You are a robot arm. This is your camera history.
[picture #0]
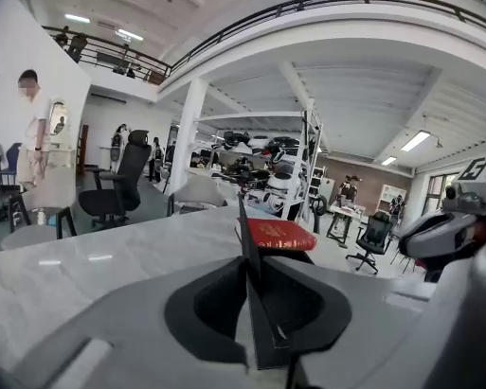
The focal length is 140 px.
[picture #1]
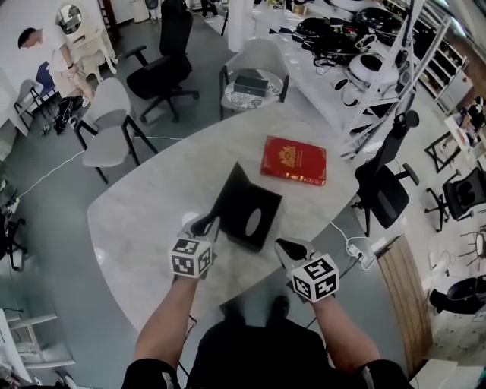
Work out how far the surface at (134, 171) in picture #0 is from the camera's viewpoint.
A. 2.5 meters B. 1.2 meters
B.
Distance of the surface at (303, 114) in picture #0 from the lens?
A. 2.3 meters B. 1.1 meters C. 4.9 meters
B.
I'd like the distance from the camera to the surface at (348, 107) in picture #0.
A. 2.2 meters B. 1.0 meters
A.
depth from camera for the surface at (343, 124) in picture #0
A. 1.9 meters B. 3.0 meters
B.
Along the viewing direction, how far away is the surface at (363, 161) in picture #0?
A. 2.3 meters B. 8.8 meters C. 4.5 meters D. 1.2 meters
C.
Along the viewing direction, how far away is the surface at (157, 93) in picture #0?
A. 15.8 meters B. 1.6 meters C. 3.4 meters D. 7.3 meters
C.
